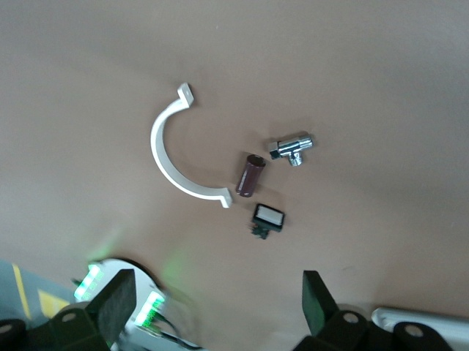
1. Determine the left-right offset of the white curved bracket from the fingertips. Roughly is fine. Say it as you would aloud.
Left by five centimetres
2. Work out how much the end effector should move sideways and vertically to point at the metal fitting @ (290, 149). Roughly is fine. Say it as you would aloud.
Right by eight centimetres and up by eight centimetres
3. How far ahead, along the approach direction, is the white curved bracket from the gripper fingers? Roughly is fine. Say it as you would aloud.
Thirty centimetres
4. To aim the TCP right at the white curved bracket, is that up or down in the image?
Up
